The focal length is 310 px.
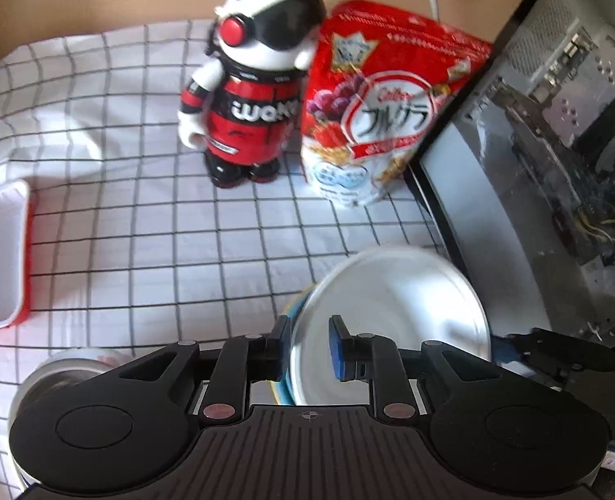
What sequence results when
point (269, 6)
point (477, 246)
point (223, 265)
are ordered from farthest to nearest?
point (477, 246), point (223, 265), point (269, 6)

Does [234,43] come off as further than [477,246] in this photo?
No

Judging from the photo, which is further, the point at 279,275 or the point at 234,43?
the point at 279,275

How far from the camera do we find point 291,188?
1.234ft

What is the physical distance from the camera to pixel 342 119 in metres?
0.265

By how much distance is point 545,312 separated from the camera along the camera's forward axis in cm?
24.1

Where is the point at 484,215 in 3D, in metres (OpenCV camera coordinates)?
(0.212, -0.041, 0.323)

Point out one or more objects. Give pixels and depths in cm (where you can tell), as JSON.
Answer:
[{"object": "blue-rimmed dish", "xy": [293, 309]}, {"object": "glass-sided computer case", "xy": [553, 162]}, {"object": "red-and-white box", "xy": [1, 256]}, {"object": "white plate", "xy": [393, 306]}, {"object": "steel bowl", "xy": [59, 375], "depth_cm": 15.5}, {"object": "red Calbee cereal bag", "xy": [385, 113], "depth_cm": 28.6}]

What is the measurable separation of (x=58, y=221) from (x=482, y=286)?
1.659ft

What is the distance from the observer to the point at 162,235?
297 mm

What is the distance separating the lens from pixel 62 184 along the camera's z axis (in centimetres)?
27.5

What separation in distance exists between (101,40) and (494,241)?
495 mm

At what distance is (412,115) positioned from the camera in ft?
1.015

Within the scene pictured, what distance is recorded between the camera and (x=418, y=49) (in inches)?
8.91

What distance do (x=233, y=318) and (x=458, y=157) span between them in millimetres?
332

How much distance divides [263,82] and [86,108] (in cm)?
21.4

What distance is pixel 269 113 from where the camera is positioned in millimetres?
254

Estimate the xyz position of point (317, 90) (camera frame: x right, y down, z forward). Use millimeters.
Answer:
(9, -135, 236)
